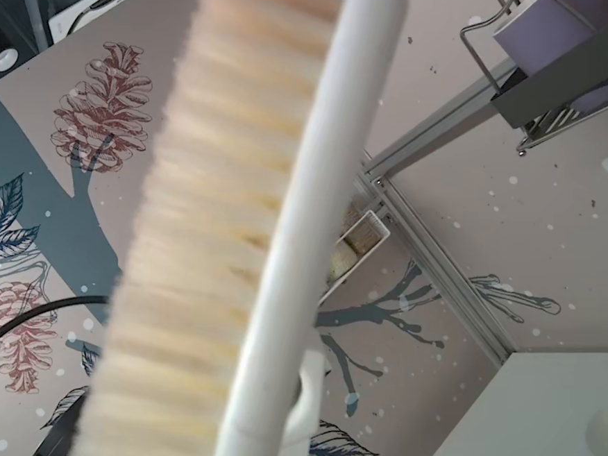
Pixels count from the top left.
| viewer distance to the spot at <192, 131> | 7.3 cm |
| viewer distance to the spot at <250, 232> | 7.2 cm |
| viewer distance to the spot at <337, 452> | 83.1 cm |
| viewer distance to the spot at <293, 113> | 7.4 cm |
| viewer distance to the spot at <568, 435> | 68.9 cm |
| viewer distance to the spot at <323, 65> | 7.3 cm |
